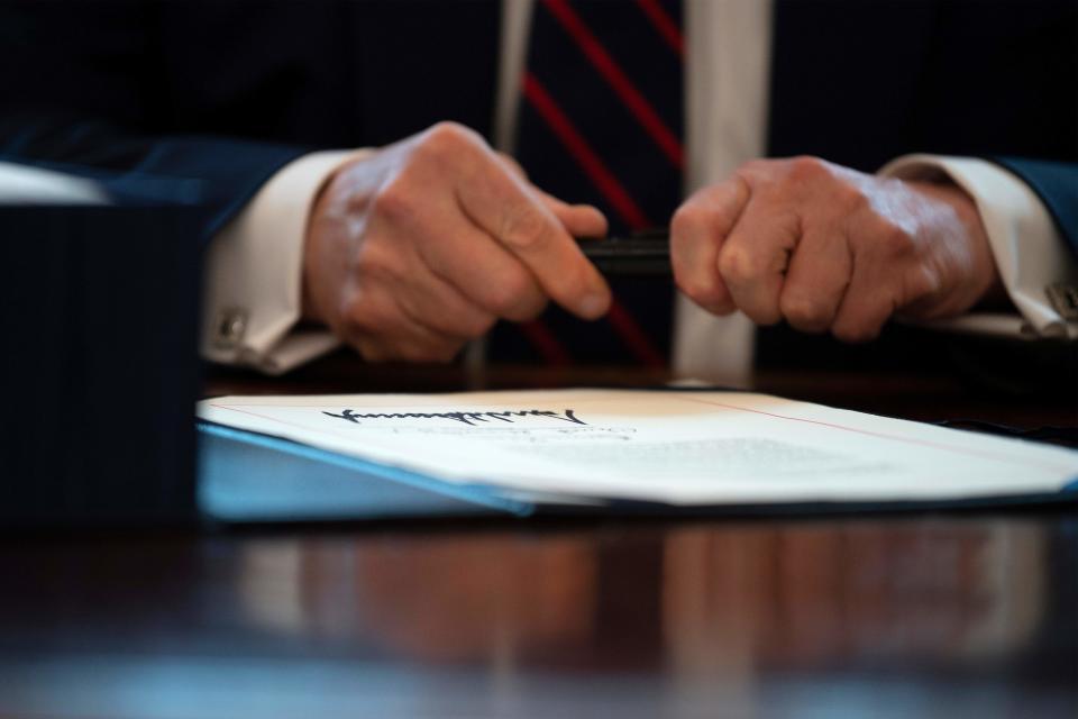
Input: For this image, determine the depth of the shirt cuff @ (266, 274). I need it in cm. Reply in plain English.
Output: Looking through the camera, the shirt cuff @ (266, 274) is about 63.6 cm away.
Input: For this image, determine the depth of pixel (739, 279). I need it in cm. Reply in plain English.
Output: Looking through the camera, pixel (739, 279) is about 54.4 cm away.
Input: For this image, determine the depth of pixel (993, 36). I need it in cm. Reply in plain English.
Output: Looking through the camera, pixel (993, 36) is about 78.5 cm away.
Input: For this image, determine the depth of pixel (840, 212). I need it in cm. Reply in plain English.
Output: Looking through the camera, pixel (840, 212) is about 56.1 cm away.
Input: For this image, determine the depth of pixel (33, 503). I need it in cm. Reply in plain English.
Output: Looking through the camera, pixel (33, 503) is about 33.3 cm away.
Input: Checking: how far is the shirt cuff @ (266, 274) from pixel (840, 212), in cm? Reply in plain English.
Output: The segment joining the shirt cuff @ (266, 274) and pixel (840, 212) has a length of 22.6 cm.
Input: Between pixel (33, 503) and pixel (739, 279), how far is it, in cm? Reply in plain English.
Output: Between pixel (739, 279) and pixel (33, 503), the distance is 27.9 cm.
